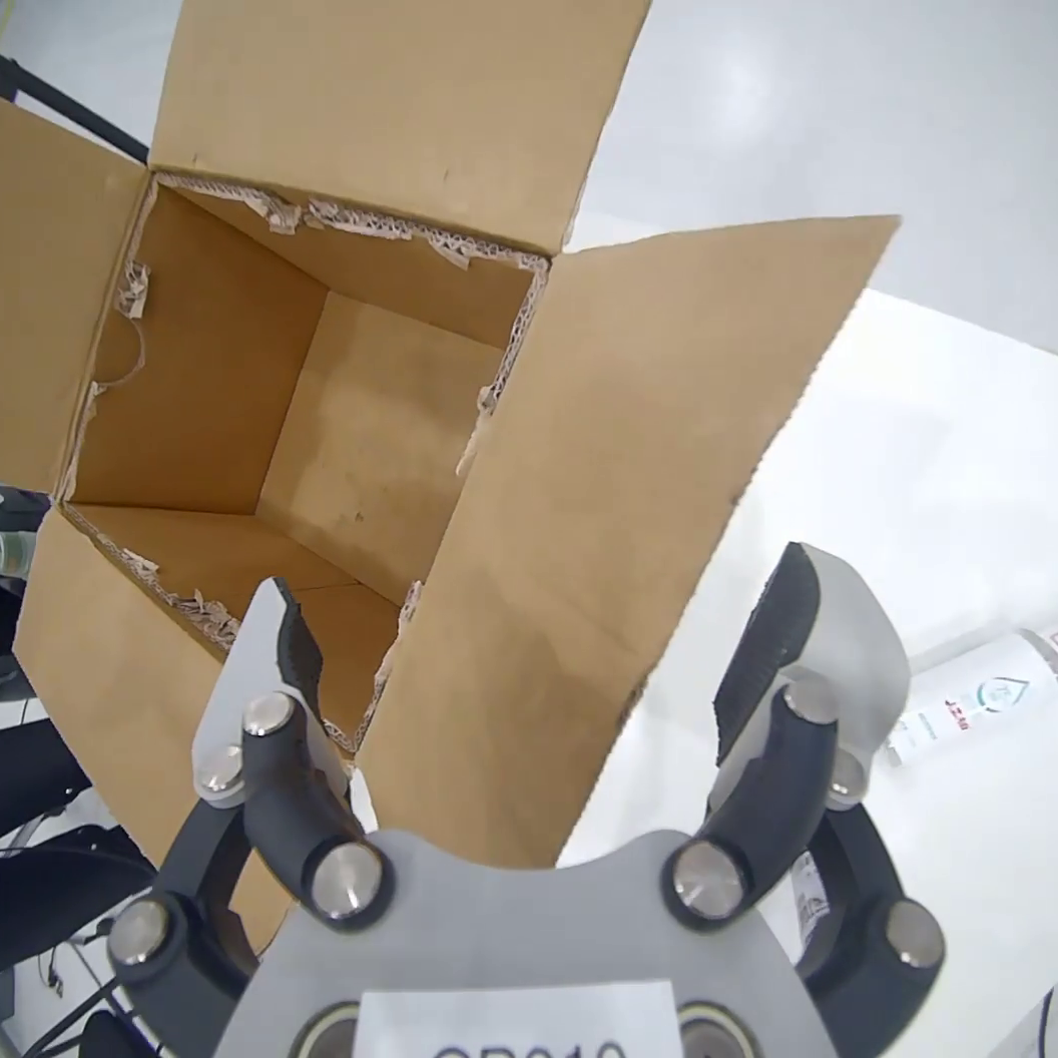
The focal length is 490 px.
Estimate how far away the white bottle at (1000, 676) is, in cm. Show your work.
Actual span: about 3.3 cm
Opposite edges: (986, 643), (1014, 710)
Apparent span = sqrt((1014 - 986)^2 + (710 - 643)^2) = 73 px
Distance = focal length * actual span / apparent span = 490 * 3.3 / 73 = 22.2 cm
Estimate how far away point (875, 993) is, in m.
0.058
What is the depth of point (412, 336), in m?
0.384
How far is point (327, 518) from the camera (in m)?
0.416
